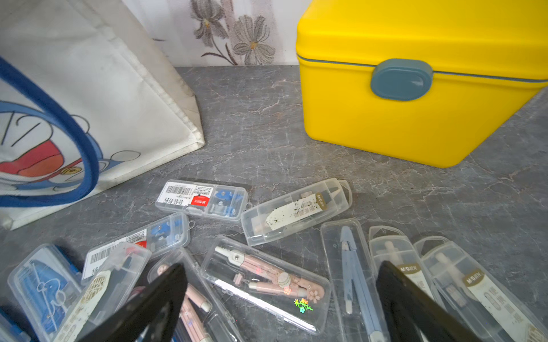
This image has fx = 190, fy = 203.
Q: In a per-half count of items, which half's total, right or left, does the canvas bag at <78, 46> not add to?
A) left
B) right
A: B
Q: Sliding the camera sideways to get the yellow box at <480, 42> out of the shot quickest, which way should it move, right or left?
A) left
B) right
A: A
